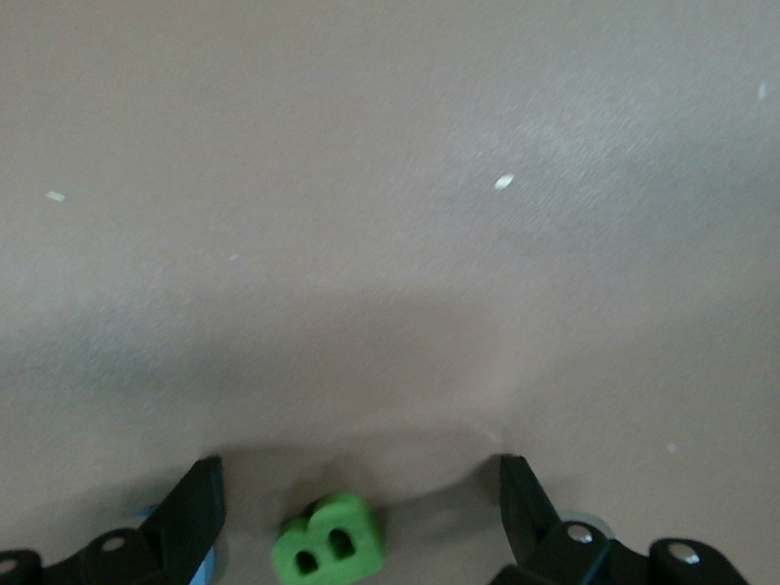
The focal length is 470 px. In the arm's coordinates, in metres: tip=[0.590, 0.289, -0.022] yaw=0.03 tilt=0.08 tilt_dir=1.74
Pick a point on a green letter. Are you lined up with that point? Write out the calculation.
Green letter: at (327, 544)
Spot straight below the gripper: (361, 466)
Offset right in the image ≈ -0.009 m
Offset up in the image ≈ -0.013 m
Image right, in the arm's axes = (cos(yaw), sin(yaw)) = (cos(0.03), sin(0.03)) = (1.000, 0.030)
Image up, in the arm's axes = (-sin(yaw), cos(yaw)) = (-0.030, 1.000)
Move = offset right × image right + offset up × image up = -0.009 × (1.000, 0.030) + (-0.013) × (-0.030, 1.000) = (-0.009, -0.013) m
New position = tip + move = (0.590, 0.289) + (-0.009, -0.013) = (0.581, 0.276) m
Length of the move = √((-0.009)² + (-0.013)²) = 0.016 m
Lined up (within 0.02 m)? 0.016 < 0.02, so yes
